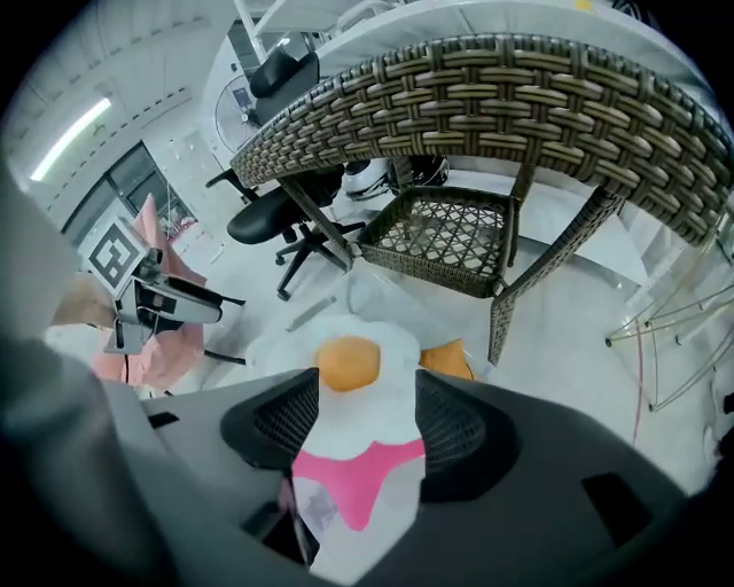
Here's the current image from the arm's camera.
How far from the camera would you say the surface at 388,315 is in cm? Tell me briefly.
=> Approximately 41.6 cm.
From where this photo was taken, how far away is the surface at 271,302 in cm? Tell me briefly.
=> Estimated at 92.7 cm.
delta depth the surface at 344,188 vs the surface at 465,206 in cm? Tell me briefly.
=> Close to 50.8 cm.
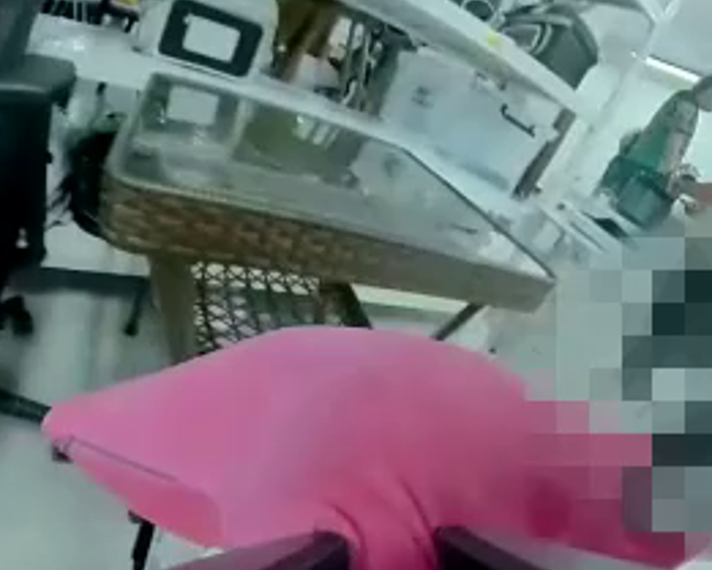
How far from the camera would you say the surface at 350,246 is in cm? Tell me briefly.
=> Approximately 42.0 cm.
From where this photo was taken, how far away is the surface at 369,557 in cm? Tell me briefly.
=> Estimated at 9.2 cm.
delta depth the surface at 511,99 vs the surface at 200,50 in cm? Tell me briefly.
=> Close to 32.1 cm.
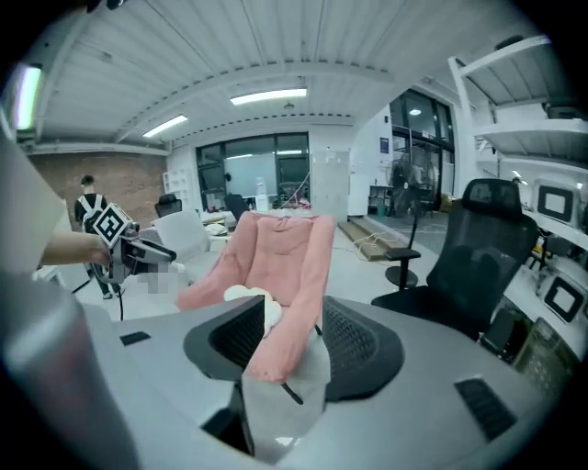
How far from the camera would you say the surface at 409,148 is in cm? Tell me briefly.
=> Approximately 320.8 cm.
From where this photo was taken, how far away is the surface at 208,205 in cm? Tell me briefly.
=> Estimated at 411.6 cm.
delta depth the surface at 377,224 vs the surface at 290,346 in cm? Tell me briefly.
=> Close to 229.3 cm.
